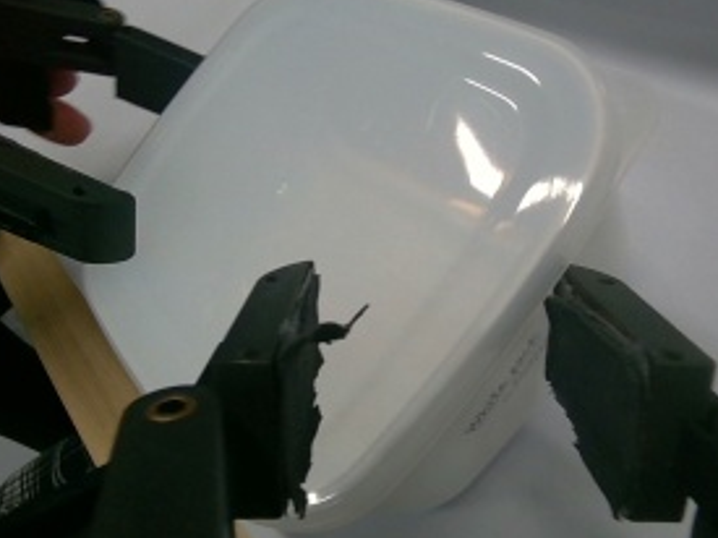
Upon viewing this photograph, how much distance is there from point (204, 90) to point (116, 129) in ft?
0.585

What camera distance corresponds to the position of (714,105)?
0.167 meters

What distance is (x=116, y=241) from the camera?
143 millimetres

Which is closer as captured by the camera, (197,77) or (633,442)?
(633,442)

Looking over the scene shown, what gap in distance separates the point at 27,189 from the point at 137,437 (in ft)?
0.303

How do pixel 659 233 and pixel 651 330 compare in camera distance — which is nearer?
pixel 651 330

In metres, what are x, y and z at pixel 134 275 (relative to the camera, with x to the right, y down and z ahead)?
(-0.067, 0.002, 0.172)

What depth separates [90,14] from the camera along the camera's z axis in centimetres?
18.2

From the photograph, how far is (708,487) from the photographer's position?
6.2 cm

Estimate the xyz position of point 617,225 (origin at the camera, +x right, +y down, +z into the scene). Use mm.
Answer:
(77, -13, 166)

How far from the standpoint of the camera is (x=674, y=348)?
6.9 centimetres

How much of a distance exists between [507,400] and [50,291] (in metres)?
0.251

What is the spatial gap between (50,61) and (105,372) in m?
0.138

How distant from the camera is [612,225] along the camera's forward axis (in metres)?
0.166

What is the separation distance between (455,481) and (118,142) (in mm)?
257

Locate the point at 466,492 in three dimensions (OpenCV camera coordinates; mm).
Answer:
(30, 62, 154)

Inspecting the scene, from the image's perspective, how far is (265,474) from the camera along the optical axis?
0.239ft

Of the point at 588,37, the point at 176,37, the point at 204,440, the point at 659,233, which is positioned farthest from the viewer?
the point at 176,37

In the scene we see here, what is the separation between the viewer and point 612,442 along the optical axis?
0.074m

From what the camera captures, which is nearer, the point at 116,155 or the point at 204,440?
the point at 204,440

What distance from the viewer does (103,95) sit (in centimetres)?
34.4

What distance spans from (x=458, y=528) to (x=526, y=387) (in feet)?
0.139

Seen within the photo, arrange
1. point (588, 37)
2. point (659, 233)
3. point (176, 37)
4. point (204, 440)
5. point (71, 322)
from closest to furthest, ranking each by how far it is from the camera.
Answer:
point (204, 440)
point (659, 233)
point (588, 37)
point (71, 322)
point (176, 37)
